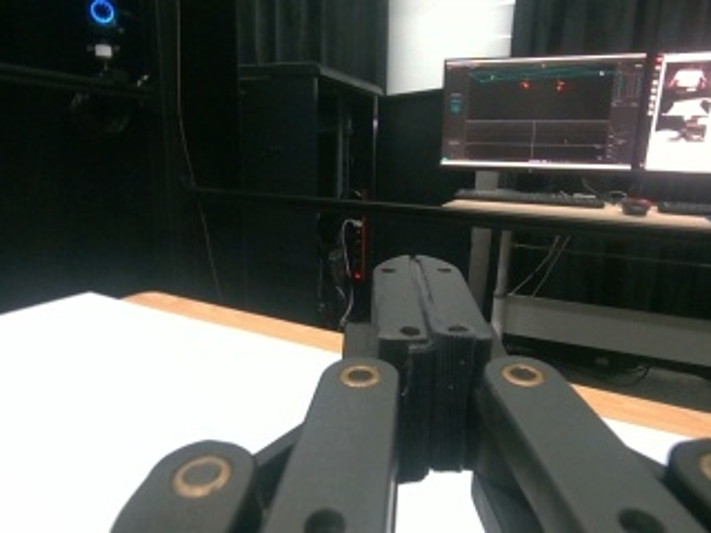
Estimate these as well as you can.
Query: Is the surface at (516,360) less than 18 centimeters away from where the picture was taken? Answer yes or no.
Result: yes
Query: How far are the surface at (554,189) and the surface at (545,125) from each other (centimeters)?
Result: approx. 25.0 centimeters
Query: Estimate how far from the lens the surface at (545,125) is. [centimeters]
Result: approx. 162.2 centimeters
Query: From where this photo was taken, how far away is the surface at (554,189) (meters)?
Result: approx. 1.750 meters
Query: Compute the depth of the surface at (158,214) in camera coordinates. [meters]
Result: approx. 1.332 meters
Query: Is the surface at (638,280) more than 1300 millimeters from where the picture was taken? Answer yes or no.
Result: yes
